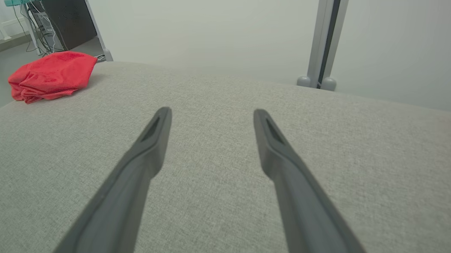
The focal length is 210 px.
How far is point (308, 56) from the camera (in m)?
0.614
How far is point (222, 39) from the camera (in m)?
0.721
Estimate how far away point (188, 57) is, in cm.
84.4
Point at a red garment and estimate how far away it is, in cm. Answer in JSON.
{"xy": [47, 78], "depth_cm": 40.7}
